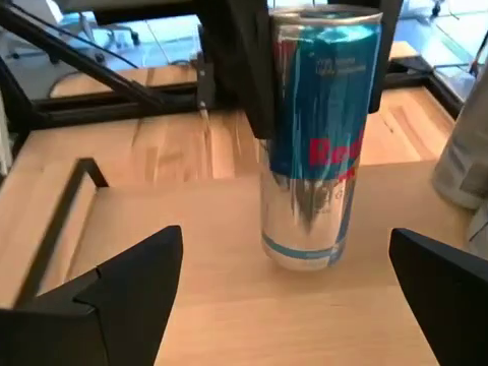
Under 10cm from my fingertips to the blue-and-silver canned beverage?
(A) No
(B) Yes
(B)
